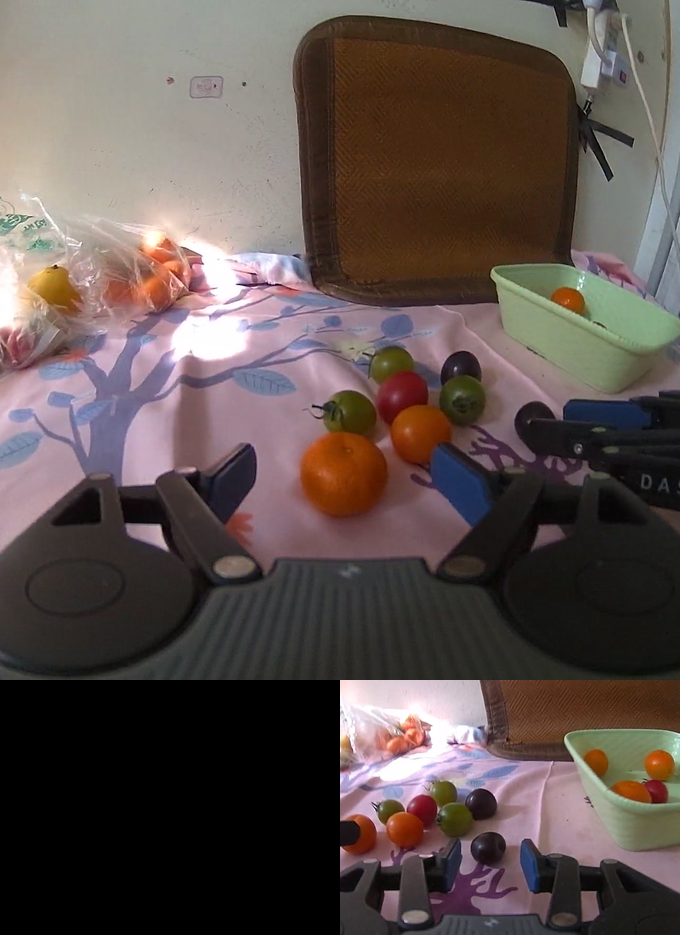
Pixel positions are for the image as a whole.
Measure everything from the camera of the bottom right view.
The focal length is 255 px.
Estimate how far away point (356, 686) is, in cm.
44.5
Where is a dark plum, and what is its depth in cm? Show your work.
Position in the image: (488, 847)
Edges: (471, 842), (504, 853)
Span in the image = √((504 − 471)² + (853 − 842)²) = 35 px
Real span ≈ 2.3 cm
Depth = focal length × real span / span in the image = 255 × 2.3 / 35 = 16.8 cm
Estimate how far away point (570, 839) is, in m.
0.176
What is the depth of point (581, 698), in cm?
34.4
